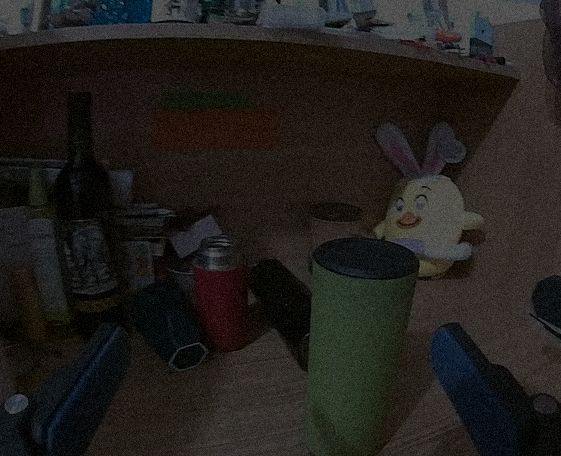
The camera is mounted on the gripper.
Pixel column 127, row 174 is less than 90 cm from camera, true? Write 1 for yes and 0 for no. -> 1
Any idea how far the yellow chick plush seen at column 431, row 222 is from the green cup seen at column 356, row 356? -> Looks like 40.8 cm.
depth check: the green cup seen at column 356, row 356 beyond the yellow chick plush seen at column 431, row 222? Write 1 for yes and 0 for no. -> 0
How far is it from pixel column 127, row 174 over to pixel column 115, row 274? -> It's about 12.4 cm.
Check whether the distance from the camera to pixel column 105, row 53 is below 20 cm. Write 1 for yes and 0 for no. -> 0
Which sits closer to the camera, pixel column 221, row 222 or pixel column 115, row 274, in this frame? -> Pixel column 115, row 274 is in front.
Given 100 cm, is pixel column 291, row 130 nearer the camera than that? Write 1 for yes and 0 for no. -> 1
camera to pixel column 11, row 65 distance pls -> It's 32.1 cm away.
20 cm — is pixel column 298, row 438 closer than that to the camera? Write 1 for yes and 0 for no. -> 0
